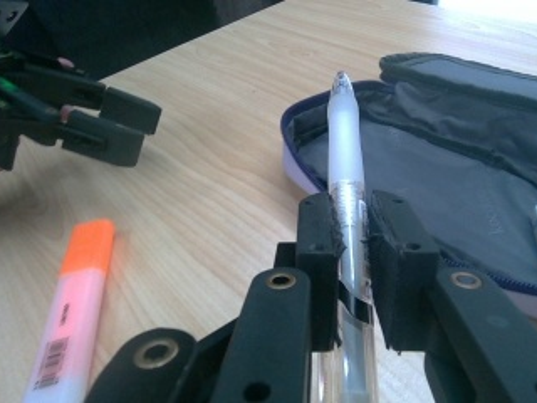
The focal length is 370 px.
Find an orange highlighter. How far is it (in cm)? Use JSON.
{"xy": [64, 356], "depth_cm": 17.4}
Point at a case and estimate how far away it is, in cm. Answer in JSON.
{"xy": [494, 141], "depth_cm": 25.6}
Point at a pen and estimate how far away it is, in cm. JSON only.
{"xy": [353, 375], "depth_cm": 7.3}
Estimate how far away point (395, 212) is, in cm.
8.8
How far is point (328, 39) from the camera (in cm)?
43.9
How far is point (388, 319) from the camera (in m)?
0.077
